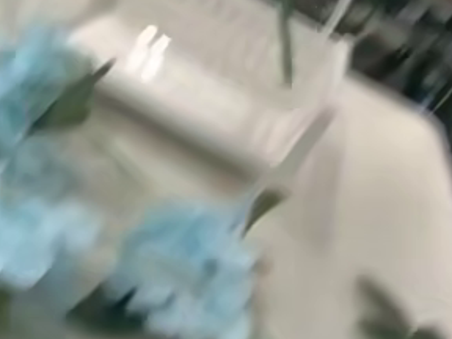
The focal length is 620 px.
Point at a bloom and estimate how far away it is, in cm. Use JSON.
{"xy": [190, 275], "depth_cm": 41.1}
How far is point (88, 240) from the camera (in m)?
0.38
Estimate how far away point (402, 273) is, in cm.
65.5
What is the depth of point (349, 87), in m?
1.04
